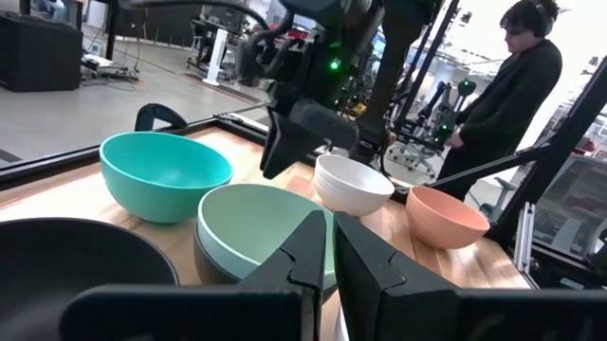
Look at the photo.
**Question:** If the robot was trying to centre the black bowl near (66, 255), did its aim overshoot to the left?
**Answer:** no

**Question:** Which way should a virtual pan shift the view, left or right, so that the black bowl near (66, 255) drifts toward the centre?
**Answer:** left

